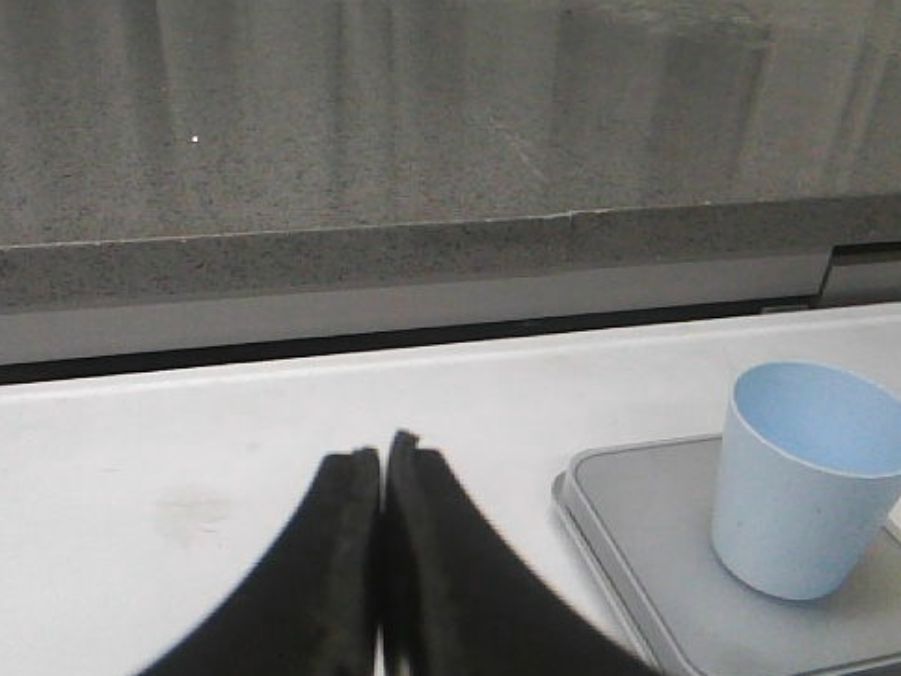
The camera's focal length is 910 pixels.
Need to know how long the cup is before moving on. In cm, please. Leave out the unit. 10.0
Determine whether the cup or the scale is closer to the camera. cup
